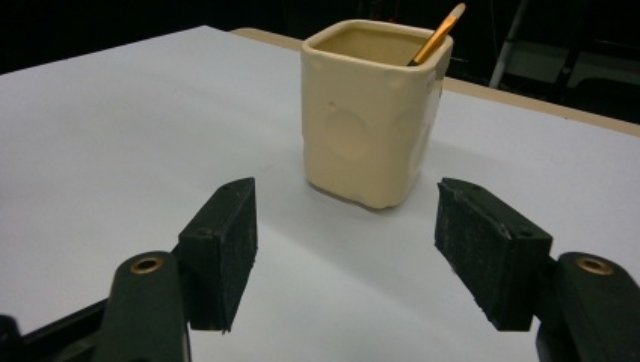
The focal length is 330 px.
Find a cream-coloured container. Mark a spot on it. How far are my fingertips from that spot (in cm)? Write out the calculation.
Where the fingertips would meet: at (345, 199), depth ~ 11.2 cm
Cream-coloured container: at (370, 95), depth ~ 18.5 cm
Forward = object depth - fingertip depth = 18.5 - 11.2 = 7.3 cm
Right of the fingertips ~ 2.0 cm
Down from the fingertips ~ -5.4 cm
Straight-line distance = sqrt(forward**2 + right**2 + down**2) = sqrt(7.3**2 + 2.0**2 + (-5.4)**2) = 9.3 cm
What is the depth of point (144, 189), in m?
0.259
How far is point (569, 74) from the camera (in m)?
0.822
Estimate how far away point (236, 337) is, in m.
0.170
